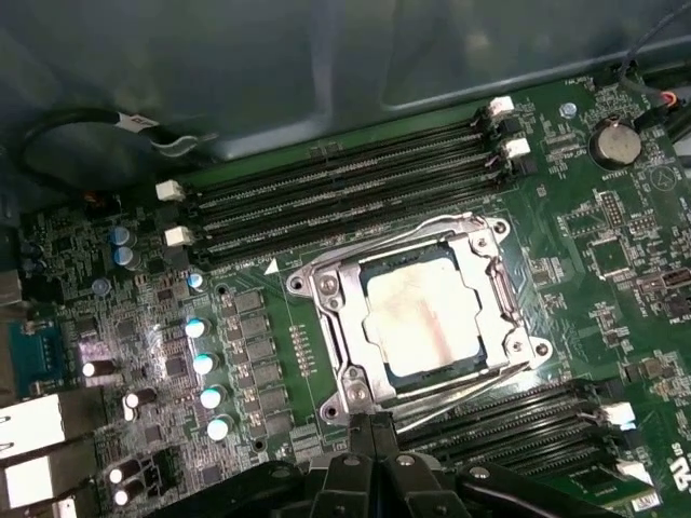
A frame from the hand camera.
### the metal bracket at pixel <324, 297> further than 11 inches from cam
no

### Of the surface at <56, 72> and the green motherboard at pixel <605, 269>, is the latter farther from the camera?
yes

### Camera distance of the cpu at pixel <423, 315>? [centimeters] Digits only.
17.7

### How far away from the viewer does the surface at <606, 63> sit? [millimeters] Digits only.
203

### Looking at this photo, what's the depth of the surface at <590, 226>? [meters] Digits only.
0.194

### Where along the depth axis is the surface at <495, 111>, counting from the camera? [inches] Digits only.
7.3

